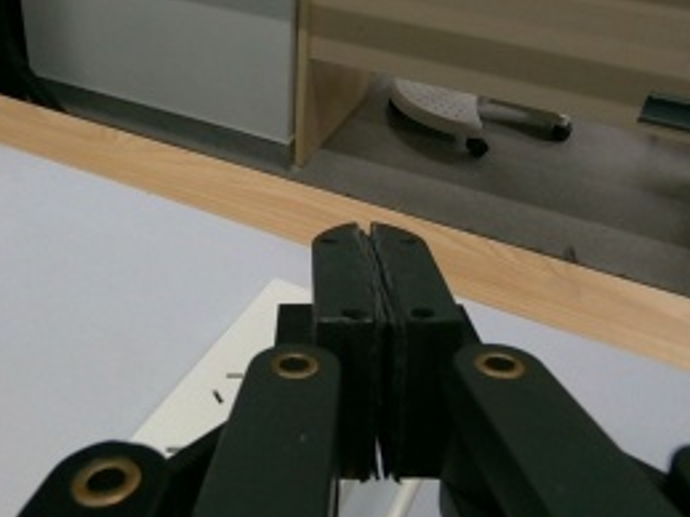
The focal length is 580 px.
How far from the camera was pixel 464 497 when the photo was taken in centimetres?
7.0

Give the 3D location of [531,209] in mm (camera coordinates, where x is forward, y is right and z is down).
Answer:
(1643, 518, -139)

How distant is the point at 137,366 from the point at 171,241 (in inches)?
4.15

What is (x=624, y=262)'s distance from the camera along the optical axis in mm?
1491

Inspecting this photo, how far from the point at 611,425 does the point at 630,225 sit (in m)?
1.489

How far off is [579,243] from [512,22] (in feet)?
1.979

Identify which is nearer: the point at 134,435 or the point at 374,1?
the point at 134,435

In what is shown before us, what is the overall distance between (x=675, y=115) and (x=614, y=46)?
20.4 centimetres

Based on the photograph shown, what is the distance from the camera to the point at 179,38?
150.5 centimetres

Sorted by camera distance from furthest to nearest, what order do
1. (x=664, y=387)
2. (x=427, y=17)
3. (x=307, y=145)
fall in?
(x=307, y=145) > (x=427, y=17) > (x=664, y=387)

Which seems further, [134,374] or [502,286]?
[502,286]

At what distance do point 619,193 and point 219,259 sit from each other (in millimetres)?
1666

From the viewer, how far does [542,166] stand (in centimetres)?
183.9

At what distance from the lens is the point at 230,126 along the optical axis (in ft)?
5.341

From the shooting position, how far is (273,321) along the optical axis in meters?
0.296

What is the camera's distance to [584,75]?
1.273 meters

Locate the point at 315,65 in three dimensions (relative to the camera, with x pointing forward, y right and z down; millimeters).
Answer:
(1521, -79, -515)

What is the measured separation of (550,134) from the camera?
201.3 cm

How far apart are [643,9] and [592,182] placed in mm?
701

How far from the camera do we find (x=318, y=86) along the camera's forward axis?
1.588m

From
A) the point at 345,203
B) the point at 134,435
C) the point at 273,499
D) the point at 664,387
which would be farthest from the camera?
the point at 345,203

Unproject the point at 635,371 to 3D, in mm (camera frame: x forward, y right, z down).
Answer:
(330, 159, 62)
